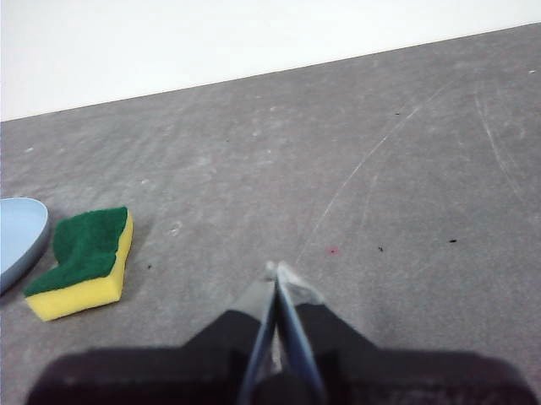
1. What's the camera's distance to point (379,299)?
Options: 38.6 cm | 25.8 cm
25.8 cm
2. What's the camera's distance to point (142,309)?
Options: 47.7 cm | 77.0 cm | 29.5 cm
29.5 cm
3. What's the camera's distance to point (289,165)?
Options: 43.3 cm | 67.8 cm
43.3 cm
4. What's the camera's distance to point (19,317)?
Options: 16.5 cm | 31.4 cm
31.4 cm
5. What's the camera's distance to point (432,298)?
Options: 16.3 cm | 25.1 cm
25.1 cm
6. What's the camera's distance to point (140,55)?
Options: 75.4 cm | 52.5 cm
75.4 cm
